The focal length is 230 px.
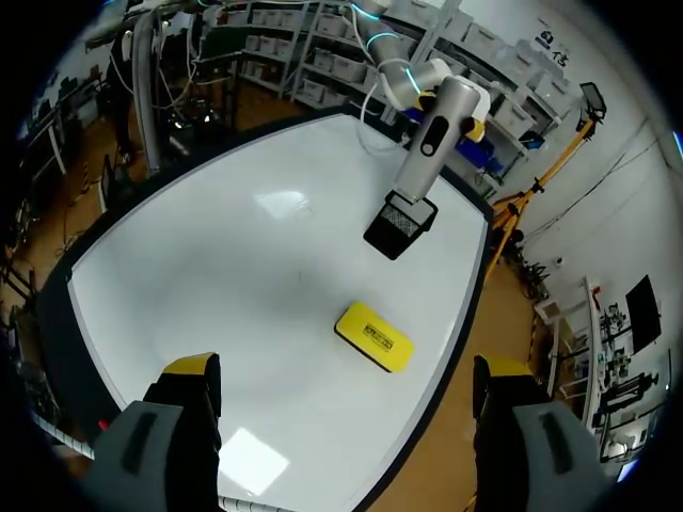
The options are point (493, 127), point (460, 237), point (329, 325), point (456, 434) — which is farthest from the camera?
point (493, 127)

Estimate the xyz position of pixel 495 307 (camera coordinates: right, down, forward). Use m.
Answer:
(1.241, 0.391, 1.554)

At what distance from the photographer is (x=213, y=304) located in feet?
0.844

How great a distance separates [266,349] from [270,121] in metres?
2.245

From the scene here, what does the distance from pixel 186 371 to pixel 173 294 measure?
0.819ft

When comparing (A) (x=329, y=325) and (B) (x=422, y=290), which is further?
(B) (x=422, y=290)

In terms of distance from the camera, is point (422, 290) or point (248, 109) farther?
point (248, 109)

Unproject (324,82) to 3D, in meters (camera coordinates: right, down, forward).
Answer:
(-0.243, -1.974, 1.911)

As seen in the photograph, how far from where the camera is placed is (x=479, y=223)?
56.9 cm

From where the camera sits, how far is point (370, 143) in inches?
22.92

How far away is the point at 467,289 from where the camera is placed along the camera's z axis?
418mm

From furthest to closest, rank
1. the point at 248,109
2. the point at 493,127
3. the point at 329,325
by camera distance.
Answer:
the point at 248,109 → the point at 493,127 → the point at 329,325

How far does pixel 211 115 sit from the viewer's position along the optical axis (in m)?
1.538

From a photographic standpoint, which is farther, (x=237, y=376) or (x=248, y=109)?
(x=248, y=109)

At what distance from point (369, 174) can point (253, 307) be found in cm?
38.8

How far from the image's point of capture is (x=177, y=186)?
0.319 meters

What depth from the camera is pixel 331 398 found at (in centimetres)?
24.8

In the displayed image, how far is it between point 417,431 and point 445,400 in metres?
1.107

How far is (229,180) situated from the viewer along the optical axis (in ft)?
1.190

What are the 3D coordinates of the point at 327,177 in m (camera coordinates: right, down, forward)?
(-0.041, -0.173, 0.444)

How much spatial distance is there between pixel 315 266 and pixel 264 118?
86.01 inches

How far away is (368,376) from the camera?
0.908 ft

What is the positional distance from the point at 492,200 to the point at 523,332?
4.286 ft
